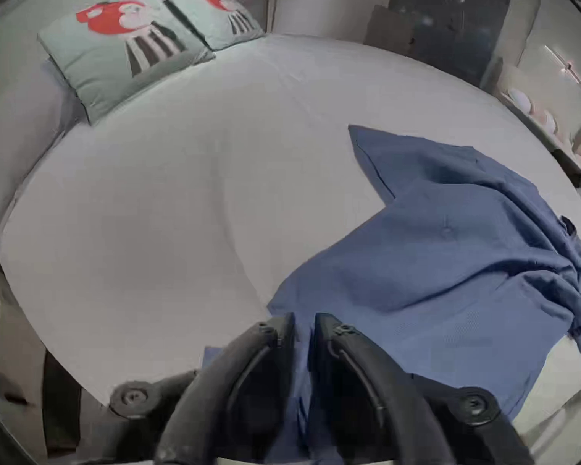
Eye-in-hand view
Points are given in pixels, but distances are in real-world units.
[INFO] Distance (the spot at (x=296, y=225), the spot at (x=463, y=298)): 6.3in
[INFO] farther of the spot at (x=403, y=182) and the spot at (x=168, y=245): the spot at (x=403, y=182)
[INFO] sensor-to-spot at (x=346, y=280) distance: 5.9in
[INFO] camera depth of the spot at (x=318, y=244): 6.2in
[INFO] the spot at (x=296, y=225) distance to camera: 6.6in
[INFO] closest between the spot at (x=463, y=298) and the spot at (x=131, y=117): the spot at (x=463, y=298)
